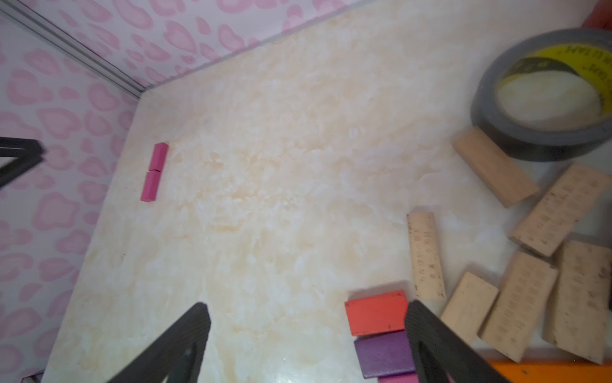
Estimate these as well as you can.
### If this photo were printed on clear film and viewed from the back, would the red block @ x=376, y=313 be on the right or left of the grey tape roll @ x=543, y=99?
right

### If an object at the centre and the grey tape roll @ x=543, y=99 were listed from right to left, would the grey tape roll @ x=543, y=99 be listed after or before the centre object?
before

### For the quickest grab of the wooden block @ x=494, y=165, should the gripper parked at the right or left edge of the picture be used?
right

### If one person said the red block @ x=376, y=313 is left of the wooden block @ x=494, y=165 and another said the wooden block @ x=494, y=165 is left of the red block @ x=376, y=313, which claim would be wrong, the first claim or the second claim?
the second claim

